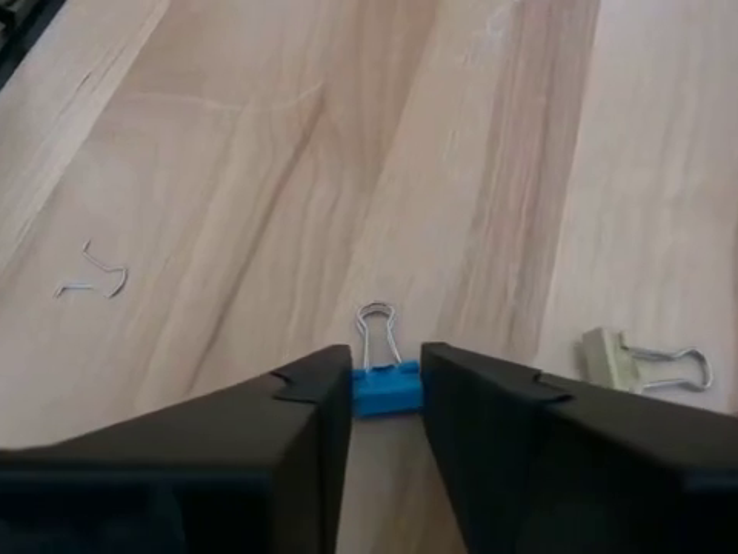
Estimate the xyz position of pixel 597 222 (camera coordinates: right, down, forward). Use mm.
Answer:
(47, -11, 105)

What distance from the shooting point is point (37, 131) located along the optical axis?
0.13 metres

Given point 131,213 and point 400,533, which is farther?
point 131,213

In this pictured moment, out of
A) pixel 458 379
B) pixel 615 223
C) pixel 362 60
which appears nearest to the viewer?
pixel 458 379

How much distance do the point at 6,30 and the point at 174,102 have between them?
67 millimetres

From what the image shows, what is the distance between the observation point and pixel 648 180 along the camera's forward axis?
0.11 m

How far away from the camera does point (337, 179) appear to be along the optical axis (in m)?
0.11

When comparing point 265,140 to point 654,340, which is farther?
point 265,140

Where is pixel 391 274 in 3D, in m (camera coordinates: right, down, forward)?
(0.004, -0.001, 0.104)

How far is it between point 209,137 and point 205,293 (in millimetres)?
41

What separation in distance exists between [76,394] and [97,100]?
78 millimetres

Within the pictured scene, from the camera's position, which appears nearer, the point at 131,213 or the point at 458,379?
the point at 458,379

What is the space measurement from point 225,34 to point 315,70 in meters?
0.03

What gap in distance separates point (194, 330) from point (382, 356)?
4.0cm

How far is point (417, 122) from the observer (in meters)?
0.12

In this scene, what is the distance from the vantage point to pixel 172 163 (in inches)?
4.67

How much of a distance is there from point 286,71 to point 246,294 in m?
0.06

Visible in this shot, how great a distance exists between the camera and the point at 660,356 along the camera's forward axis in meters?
0.10

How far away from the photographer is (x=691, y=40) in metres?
0.12

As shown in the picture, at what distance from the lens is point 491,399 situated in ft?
0.23

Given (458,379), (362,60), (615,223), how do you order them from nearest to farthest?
(458,379) < (615,223) < (362,60)

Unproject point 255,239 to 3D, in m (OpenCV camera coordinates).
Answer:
(-0.025, -0.008, 0.110)

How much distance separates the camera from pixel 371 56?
125 millimetres
